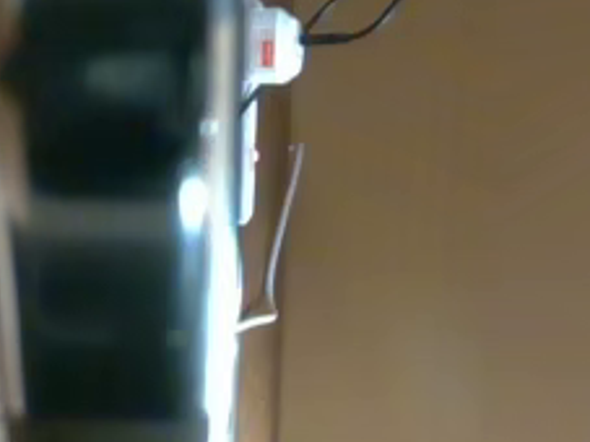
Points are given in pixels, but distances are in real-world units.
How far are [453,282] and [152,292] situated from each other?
2.908 ft

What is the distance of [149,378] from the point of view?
0.184 feet

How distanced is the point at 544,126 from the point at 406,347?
26.9cm

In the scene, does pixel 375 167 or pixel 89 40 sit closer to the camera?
pixel 89 40

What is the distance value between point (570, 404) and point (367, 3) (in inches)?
18.21

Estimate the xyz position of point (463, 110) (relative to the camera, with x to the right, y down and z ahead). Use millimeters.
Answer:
(168, -113, 897)

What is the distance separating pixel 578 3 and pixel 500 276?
11.00 inches

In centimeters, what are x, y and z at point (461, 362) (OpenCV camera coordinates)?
(17.1, 15.0, 93.2)

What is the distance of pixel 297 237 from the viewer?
94.8cm

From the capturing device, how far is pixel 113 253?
0.053 m

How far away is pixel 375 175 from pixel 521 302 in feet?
0.647

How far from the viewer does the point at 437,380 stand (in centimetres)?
94.0

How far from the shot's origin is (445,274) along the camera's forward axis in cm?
92.2

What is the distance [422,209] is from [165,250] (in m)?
0.875

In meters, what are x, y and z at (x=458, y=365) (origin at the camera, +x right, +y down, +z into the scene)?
(0.169, 0.153, 0.933)

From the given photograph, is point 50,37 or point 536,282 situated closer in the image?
point 50,37

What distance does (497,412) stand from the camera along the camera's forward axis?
93.2 centimetres

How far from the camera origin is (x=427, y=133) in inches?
35.70

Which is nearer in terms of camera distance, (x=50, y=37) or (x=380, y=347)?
(x=50, y=37)

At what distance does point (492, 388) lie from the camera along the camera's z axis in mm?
929

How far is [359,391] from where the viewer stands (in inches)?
37.70
